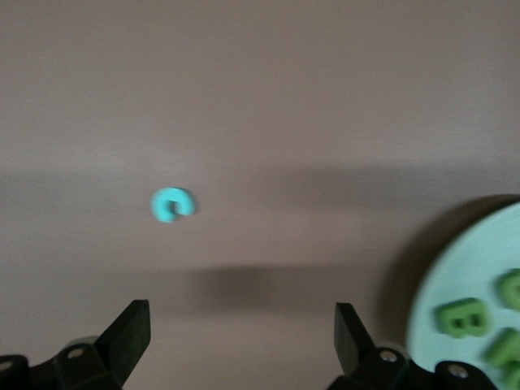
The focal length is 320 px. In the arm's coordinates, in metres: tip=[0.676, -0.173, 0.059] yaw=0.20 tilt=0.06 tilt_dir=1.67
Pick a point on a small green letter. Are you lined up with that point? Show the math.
Small green letter: at (461, 318)
Spot straight below the gripper: (248, 281)
Error right in the image: about 0.144 m
Error up in the image: about -0.024 m
Image right, in the arm's axes = (cos(yaw), sin(yaw)) = (cos(0.20), sin(0.20)) = (0.980, 0.199)
Image up, in the arm's axes = (-sin(yaw), cos(yaw)) = (-0.199, 0.980)
Move = error right * image right + error up * image up = 0.144 * (0.980, 0.199) + (-0.024) * (-0.199, 0.980) = (0.146, 0.005) m
Target = tip + move = (0.676, -0.173) + (0.146, 0.005) = (0.822, -0.168) m
Length of the move = sqrt(0.146^2 + 0.005^2) = 0.146 m
Lined up (within 0.02 m)? 0.146 >= 0.02, so no
